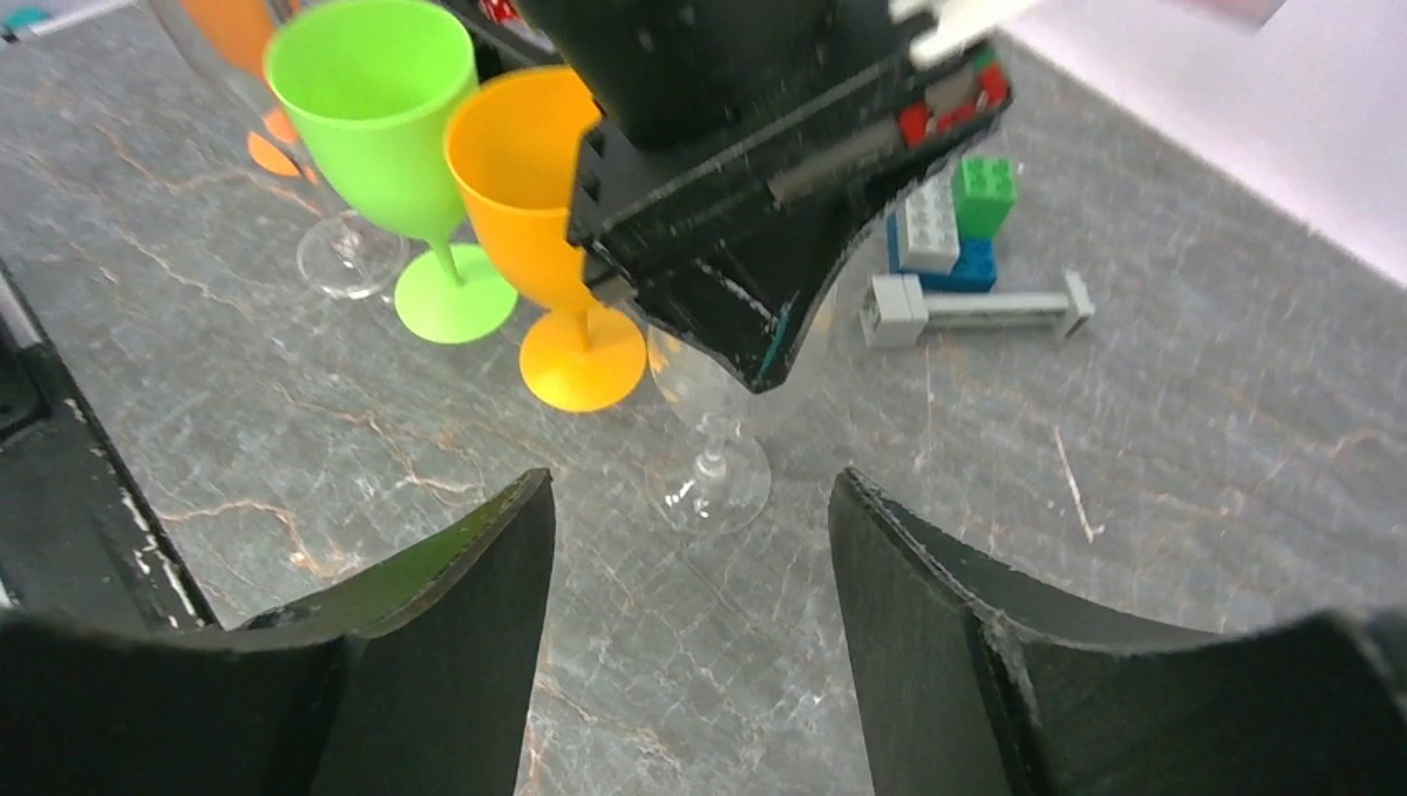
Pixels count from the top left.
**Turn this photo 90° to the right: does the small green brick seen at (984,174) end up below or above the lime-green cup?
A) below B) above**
A) below

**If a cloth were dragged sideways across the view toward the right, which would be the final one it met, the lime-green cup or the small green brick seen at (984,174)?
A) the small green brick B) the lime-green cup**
A) the small green brick

